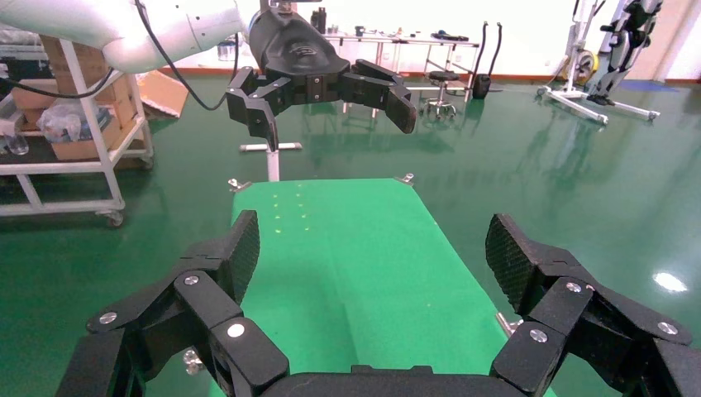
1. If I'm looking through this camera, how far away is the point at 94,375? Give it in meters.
0.071m
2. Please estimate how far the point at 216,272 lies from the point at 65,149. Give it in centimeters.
246.4cm
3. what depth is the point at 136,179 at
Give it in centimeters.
262.9cm
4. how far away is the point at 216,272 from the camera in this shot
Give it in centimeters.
10.7cm
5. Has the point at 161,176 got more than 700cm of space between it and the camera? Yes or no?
no
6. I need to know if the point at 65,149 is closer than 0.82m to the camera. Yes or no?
no
